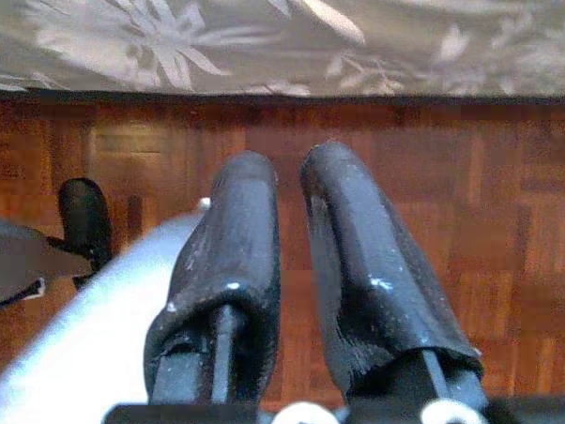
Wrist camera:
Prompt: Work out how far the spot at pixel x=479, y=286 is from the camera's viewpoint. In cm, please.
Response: 75.3 cm.

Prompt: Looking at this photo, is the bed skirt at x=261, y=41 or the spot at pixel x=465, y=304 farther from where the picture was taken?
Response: The spot at pixel x=465, y=304.

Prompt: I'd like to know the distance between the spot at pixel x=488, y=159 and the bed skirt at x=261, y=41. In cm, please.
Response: 54.7 cm.

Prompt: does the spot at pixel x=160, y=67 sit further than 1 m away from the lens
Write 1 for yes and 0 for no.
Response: 0

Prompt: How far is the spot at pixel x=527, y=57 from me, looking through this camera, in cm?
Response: 41.7 cm.

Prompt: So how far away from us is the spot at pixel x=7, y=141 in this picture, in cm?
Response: 63.5 cm.

